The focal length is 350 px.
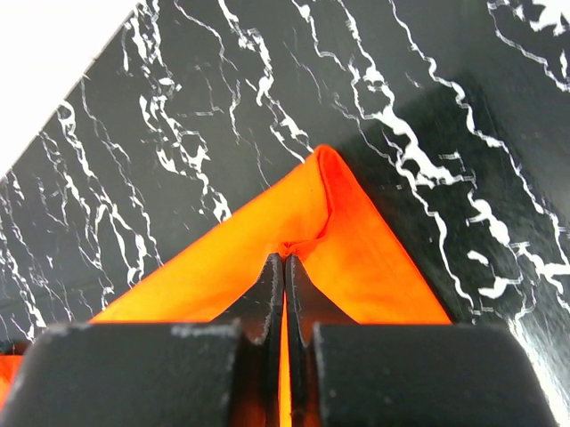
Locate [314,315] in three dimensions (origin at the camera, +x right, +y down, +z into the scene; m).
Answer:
(0.006, 0.023, 0.083)

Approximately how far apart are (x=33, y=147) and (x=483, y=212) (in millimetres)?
467

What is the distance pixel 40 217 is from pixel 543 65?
49.6cm

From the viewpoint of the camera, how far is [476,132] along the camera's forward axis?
0.665 feet

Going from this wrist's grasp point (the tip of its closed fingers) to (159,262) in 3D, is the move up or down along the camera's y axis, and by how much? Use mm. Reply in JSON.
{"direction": "down", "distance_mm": 24}

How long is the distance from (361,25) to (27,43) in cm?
28.1

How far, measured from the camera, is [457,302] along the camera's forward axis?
21.6cm

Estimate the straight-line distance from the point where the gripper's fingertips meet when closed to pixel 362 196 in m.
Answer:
0.10

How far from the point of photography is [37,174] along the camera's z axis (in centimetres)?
40.6

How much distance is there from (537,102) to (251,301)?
19.4cm

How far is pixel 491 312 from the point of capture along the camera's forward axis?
20.8cm

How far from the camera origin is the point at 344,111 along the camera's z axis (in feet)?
0.78

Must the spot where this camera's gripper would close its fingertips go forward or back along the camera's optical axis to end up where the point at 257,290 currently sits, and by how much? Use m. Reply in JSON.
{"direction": "back", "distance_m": 0.048}

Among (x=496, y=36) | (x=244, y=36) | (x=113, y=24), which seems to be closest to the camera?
(x=496, y=36)

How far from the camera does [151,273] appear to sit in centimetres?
33.4

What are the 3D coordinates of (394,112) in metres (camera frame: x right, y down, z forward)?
(0.068, -0.067, 0.222)

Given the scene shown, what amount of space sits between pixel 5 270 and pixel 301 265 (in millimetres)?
509

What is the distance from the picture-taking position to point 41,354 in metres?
0.03

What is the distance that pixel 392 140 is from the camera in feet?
0.74

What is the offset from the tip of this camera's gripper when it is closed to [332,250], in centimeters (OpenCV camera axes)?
(3.2, 0.3, 9.0)

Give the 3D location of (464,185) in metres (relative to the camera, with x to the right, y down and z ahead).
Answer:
(0.106, -0.019, 0.208)

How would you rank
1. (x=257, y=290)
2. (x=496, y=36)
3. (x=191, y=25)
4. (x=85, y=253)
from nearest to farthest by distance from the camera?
(x=257, y=290) < (x=496, y=36) < (x=191, y=25) < (x=85, y=253)

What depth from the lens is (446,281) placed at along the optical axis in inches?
8.58

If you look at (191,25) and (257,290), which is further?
(191,25)

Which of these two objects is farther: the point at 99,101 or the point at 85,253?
the point at 85,253

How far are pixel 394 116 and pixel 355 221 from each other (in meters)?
0.07

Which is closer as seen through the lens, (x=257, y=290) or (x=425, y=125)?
(x=257, y=290)
